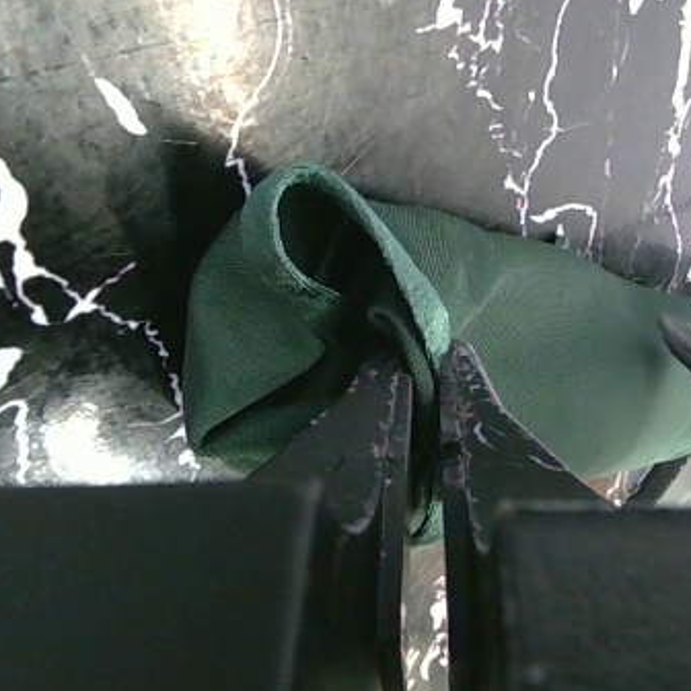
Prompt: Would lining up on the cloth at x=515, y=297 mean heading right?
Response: yes

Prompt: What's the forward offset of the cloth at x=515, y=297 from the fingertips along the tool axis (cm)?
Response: 3.9

